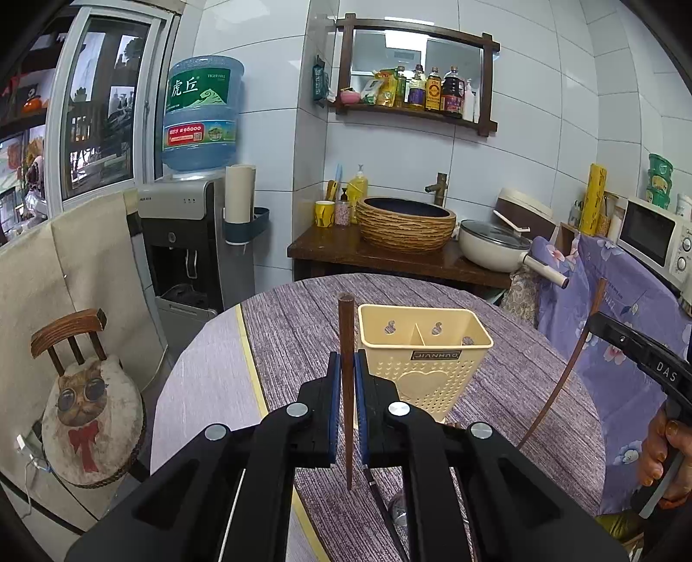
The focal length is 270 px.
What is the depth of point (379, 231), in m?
0.876
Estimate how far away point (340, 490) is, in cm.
23.6
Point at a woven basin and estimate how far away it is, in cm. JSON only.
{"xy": [402, 225], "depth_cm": 82.1}
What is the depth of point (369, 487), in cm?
24.0
